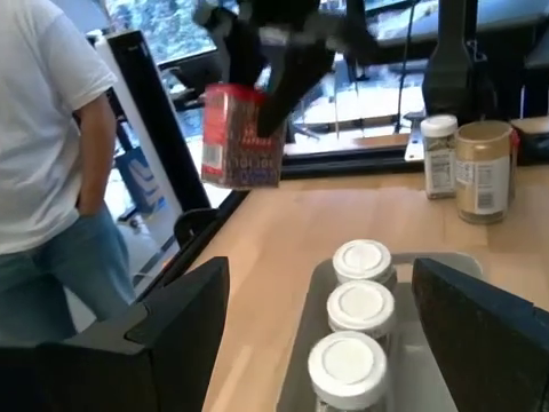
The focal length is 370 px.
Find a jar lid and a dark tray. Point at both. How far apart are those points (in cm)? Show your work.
Jar lid: pixel (348, 361), depth ~ 21.4 cm
Dark tray: pixel (419, 393), depth ~ 29.8 cm
Difference across the image ~ 9.6 cm
Depth difference = 29.8 - 21.4 = 8.4 cm
Distance = sqrt(difference across the image**2 + depth difference**2) = sqrt(9.6**2 + 8.4**2) = 12.8 cm
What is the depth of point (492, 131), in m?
0.426
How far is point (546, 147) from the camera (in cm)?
52.1
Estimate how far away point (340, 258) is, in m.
0.293
